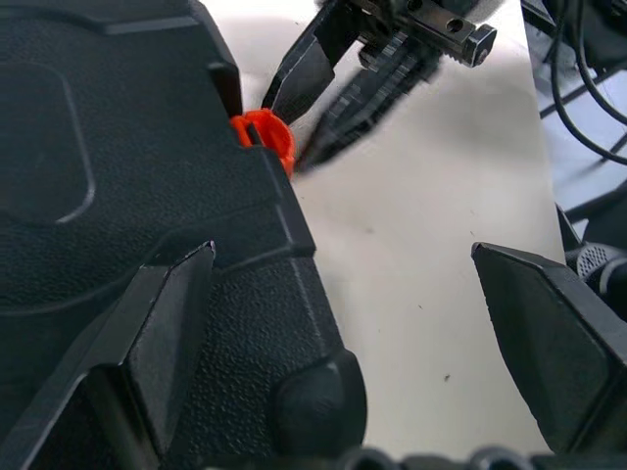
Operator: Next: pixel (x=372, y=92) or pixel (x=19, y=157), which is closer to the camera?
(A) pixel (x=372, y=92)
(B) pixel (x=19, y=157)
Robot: (B)
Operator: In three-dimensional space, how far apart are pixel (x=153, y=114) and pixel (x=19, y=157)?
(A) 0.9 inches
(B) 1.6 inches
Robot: (B)
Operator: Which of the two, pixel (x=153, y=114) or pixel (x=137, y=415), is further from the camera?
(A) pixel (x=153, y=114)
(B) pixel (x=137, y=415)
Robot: (A)
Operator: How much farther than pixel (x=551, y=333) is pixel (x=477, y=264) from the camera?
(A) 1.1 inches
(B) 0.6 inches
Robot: (A)
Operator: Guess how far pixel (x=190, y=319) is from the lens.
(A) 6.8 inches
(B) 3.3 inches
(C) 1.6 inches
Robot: (B)
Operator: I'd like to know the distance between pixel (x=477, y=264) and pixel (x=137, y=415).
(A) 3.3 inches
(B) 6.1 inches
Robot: (A)
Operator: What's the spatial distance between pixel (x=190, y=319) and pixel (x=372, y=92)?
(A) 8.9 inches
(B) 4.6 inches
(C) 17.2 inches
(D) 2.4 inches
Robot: (B)
